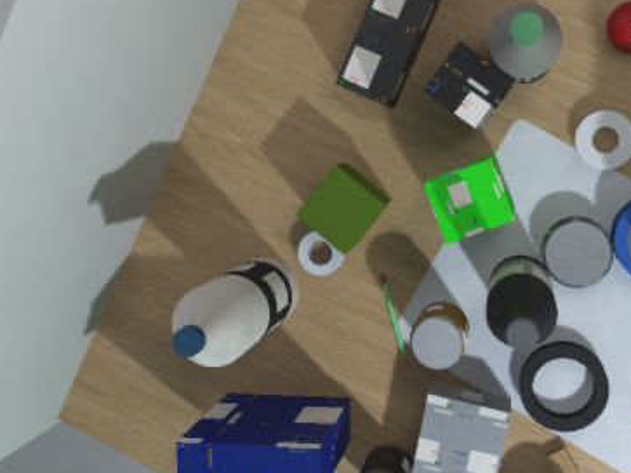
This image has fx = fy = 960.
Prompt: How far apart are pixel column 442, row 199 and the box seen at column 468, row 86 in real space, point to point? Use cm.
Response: 12.2

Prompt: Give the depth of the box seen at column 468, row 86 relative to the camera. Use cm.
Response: 99.4

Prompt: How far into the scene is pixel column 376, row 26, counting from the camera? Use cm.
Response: 112.1

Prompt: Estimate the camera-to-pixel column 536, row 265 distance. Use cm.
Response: 113.0

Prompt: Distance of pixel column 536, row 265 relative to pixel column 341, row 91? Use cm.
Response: 32.7

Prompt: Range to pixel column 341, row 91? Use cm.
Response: 121.0

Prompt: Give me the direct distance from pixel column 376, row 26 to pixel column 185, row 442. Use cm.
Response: 52.5

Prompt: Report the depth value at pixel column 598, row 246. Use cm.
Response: 113.2

